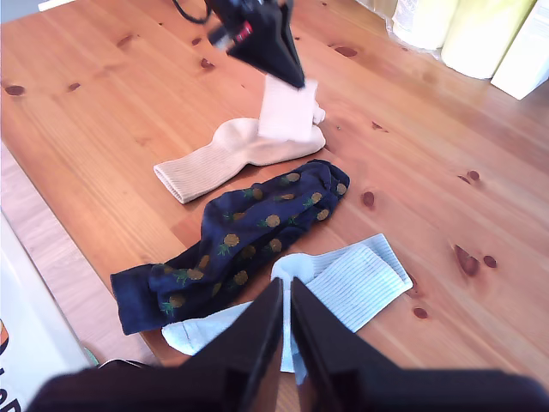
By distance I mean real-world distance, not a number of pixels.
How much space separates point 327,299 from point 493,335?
166mm

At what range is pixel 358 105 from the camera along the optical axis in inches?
23.20

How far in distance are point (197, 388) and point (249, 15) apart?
1.158 feet

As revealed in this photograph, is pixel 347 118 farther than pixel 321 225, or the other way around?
pixel 347 118

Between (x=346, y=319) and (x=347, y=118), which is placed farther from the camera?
(x=347, y=118)

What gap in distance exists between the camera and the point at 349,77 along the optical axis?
62.9 cm

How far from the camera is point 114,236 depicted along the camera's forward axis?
437 millimetres

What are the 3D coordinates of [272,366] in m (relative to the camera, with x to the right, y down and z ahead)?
(-0.002, 0.040, 0.099)

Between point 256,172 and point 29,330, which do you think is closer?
point 29,330

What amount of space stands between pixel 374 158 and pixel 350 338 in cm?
45.7

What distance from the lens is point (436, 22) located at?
64.0 cm

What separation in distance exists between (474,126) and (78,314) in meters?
0.56

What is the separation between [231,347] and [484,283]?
406mm

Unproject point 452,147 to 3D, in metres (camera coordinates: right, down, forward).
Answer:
(0.238, -0.084, 0.540)

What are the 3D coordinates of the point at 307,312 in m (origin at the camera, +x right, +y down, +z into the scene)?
(0.007, 0.028, 0.102)

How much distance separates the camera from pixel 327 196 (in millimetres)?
440

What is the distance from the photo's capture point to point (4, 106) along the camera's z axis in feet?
1.85

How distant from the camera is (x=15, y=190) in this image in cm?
47.2

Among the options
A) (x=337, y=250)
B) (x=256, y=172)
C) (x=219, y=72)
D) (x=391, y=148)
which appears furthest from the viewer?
(x=219, y=72)

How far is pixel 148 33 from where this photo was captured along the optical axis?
68.6 cm

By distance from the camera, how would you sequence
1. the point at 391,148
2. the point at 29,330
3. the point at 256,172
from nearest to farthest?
the point at 29,330
the point at 256,172
the point at 391,148

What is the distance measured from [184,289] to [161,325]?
0.04 meters

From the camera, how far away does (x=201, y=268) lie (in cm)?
38.7
